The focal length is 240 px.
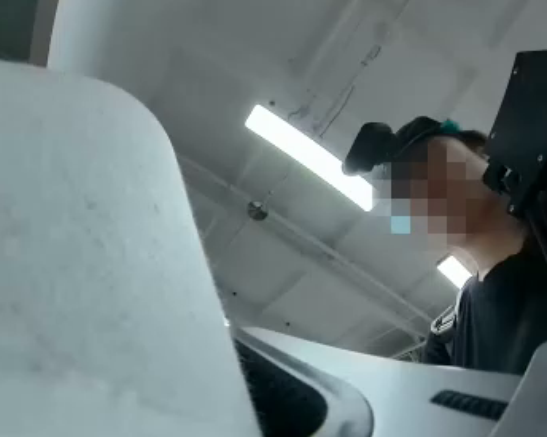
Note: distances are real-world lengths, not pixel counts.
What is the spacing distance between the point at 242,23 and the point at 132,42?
39.30 inches

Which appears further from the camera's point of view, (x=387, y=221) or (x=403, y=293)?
(x=403, y=293)

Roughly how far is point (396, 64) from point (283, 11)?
109.0 centimetres

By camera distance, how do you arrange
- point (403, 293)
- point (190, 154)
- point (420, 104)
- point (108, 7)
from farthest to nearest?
point (403, 293) → point (190, 154) → point (420, 104) → point (108, 7)

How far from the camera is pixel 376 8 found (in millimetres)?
1642

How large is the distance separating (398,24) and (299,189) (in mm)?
1635

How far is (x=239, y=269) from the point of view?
3.03 meters

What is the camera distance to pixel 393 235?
8.605 feet

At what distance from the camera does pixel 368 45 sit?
1.81m

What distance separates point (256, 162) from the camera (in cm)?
241.8

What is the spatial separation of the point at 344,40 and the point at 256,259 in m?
2.47

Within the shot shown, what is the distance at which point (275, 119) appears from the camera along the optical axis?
1577mm

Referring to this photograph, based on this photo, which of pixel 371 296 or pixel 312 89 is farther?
pixel 371 296

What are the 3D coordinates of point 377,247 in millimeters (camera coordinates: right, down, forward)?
(1190, 325, 2714)

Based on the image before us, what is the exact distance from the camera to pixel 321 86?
203.1 centimetres

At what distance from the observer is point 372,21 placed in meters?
1.70

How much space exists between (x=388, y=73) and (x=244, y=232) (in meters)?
2.18

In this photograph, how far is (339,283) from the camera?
2973mm

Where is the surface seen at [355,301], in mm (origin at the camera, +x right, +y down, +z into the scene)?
(1097, 1080, 3104)

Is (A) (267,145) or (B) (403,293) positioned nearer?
(A) (267,145)

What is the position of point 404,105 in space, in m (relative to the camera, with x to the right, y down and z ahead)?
(1.262, -1.032, 2.066)

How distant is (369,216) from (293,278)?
1.18m

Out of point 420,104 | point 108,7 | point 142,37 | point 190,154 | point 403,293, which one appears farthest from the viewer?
point 403,293
